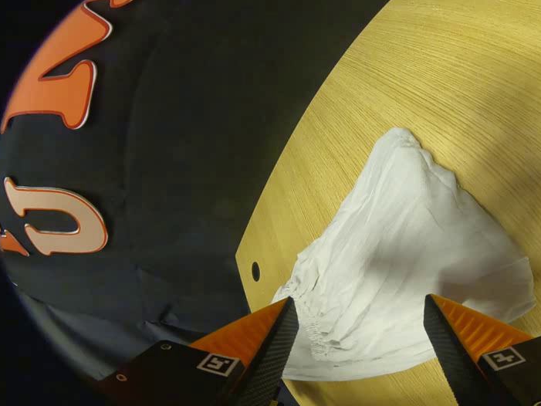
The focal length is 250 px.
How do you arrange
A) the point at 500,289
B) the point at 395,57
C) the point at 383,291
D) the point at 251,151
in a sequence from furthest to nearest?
1. the point at 251,151
2. the point at 395,57
3. the point at 383,291
4. the point at 500,289

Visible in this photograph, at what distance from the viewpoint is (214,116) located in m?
0.43

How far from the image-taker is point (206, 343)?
0.10 metres

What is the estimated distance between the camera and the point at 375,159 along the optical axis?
0.25 m

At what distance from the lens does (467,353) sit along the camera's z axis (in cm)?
5.7

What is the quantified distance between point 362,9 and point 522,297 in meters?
0.54

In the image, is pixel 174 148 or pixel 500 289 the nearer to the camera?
pixel 500 289

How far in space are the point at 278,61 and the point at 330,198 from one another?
0.29 metres

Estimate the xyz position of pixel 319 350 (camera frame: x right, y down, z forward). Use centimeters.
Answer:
(4.9, 23.5, 28.8)

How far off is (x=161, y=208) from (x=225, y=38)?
0.42 metres

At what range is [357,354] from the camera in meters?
0.22

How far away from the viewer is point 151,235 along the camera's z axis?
0.60 m

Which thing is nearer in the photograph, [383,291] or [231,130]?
[383,291]

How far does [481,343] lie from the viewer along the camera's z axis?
59 mm

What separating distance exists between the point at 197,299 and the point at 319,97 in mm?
758

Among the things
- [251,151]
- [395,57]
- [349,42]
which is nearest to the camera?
[395,57]

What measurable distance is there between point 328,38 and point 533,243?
18.58 inches

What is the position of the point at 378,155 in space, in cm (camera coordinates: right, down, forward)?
(11.5, -5.9, 24.3)

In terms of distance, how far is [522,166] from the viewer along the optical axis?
118mm

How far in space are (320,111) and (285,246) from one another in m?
0.30

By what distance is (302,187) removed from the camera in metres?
0.45

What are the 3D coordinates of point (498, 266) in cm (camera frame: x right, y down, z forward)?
(15.4, 5.6, 11.3)

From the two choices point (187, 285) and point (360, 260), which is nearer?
point (360, 260)
